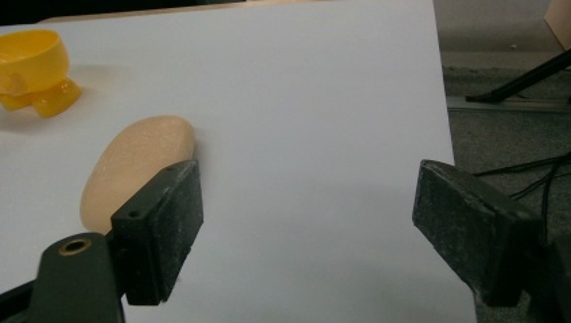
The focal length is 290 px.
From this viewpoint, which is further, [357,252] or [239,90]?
[239,90]

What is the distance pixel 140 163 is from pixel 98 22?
470 millimetres

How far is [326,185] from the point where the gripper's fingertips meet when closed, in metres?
0.054

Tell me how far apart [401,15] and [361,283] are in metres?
0.297

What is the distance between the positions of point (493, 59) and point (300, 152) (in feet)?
5.037

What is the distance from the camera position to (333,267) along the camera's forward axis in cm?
13.2

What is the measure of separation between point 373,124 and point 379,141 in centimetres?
1.7

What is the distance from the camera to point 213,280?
134 millimetres

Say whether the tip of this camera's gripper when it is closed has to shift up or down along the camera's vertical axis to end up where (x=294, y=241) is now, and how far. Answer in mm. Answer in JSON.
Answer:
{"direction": "down", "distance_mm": 33}

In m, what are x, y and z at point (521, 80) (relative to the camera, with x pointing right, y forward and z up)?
(0.862, 1.057, 0.295)

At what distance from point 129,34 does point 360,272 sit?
45.7cm

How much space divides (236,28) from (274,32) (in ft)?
0.196

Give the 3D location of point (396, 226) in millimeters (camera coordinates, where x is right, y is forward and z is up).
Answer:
(55, 143, -32)

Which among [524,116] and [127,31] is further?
[524,116]

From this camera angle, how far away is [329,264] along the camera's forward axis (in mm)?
133

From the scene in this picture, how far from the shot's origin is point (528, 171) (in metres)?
0.892

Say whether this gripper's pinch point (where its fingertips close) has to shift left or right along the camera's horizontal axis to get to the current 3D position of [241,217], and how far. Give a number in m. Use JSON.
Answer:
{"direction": "left", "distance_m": 0.032}

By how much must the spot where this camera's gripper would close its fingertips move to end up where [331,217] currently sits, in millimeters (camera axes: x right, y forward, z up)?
(15, 39, -22)

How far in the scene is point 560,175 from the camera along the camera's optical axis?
2.833 ft

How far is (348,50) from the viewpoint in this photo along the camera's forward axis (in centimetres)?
27.5

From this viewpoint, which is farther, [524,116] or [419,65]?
[524,116]

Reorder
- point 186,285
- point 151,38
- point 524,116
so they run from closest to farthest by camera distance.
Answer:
point 186,285, point 151,38, point 524,116

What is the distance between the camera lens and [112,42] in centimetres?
41.2

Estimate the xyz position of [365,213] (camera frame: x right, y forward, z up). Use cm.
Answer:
(4.1, 15.0, -2.7)

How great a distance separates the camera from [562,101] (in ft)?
3.508

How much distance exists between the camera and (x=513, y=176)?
889mm

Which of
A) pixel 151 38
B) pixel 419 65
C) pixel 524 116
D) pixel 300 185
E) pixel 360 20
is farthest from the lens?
pixel 524 116
